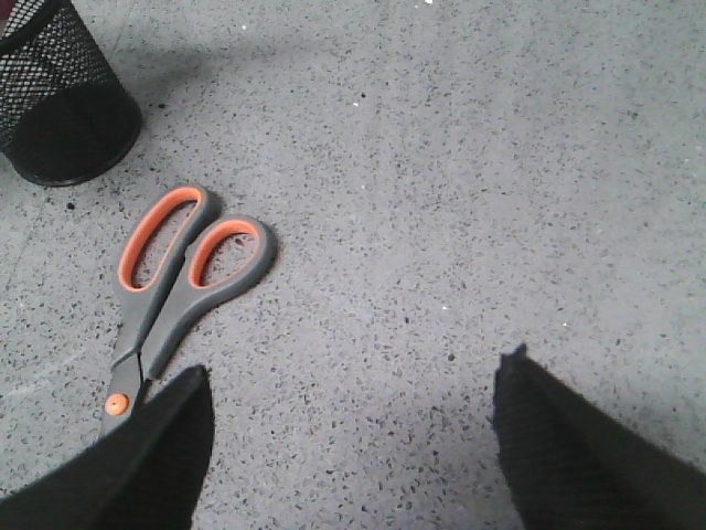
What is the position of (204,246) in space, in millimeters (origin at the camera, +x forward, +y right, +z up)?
(278, -78, 4)

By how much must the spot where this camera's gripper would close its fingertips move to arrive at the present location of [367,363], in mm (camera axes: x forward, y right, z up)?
(131, 4, -19)

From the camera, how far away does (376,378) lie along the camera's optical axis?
245 mm

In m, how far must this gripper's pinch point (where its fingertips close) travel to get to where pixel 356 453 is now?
0.12

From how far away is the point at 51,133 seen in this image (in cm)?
29.2

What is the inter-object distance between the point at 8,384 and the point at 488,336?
9.04 inches

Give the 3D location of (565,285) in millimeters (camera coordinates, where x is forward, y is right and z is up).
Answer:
(258, 99, -15)

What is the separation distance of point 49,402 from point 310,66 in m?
0.24

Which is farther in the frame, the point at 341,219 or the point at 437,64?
the point at 437,64

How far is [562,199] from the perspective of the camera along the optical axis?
0.924ft

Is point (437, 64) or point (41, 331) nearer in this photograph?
point (41, 331)

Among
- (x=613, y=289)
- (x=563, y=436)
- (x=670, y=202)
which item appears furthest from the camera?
(x=670, y=202)

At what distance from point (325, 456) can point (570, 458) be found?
16.6 centimetres

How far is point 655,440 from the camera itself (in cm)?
22.0

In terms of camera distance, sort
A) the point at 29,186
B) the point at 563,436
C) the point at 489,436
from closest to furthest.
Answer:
the point at 563,436 < the point at 489,436 < the point at 29,186

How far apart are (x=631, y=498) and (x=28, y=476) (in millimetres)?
258

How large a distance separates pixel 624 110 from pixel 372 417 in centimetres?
22.1

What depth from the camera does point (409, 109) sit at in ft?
1.07

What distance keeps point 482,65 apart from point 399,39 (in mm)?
59

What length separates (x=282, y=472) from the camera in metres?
0.23

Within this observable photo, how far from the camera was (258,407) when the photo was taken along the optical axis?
9.60 inches

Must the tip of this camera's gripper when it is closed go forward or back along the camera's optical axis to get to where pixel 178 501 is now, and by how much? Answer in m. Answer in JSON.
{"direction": "back", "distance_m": 0.026}

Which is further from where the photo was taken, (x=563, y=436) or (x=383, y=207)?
(x=383, y=207)

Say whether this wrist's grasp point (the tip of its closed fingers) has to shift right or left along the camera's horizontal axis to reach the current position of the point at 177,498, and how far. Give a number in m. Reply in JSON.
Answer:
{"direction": "left", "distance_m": 0.031}

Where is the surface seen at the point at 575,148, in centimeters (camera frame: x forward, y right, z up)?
(29.7, 11.9, 5.7)

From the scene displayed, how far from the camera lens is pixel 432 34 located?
35.7 cm

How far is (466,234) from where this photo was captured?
0.28 m
